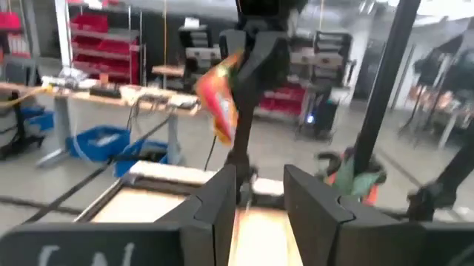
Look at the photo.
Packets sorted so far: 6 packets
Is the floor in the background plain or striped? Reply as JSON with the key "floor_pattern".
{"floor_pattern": "plain"}

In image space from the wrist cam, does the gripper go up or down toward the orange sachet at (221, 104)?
up

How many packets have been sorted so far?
6 packets

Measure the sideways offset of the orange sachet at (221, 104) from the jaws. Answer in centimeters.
2 cm to the left

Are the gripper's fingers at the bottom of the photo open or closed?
The gripper is open, with a gap between its fingers.

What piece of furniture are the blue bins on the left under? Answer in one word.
Table

